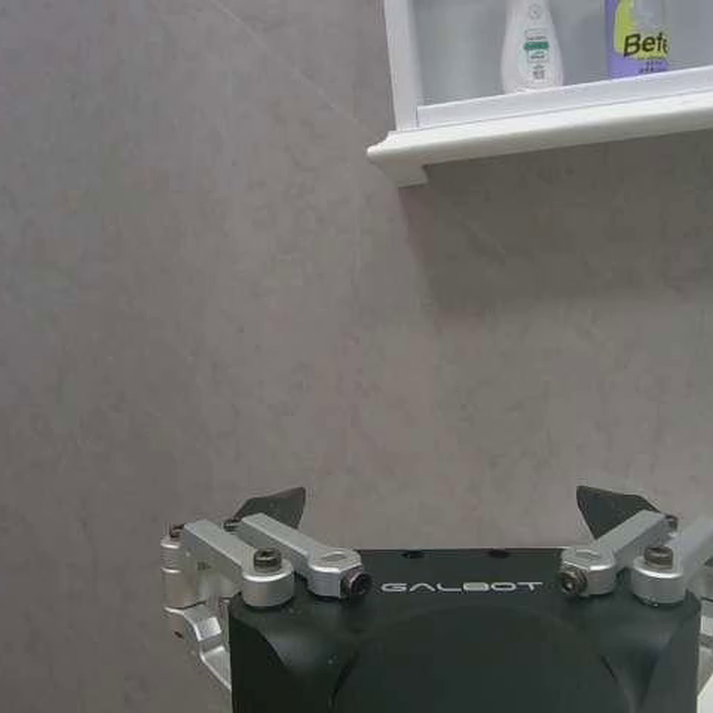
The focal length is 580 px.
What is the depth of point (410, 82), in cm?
44.0
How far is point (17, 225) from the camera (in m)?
0.603
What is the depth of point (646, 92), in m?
0.410
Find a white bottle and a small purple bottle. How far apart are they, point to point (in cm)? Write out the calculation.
White bottle: pixel (531, 48), depth ≈ 44.1 cm
Small purple bottle: pixel (639, 45), depth ≈ 43.0 cm
Difference across the image ≈ 7.9 cm
Depth difference = 44.1 - 43.0 = 1.1 cm
Distance = √(difference across the image² + depth difference²) = √(7.9² + 1.1²) = 8.0 cm
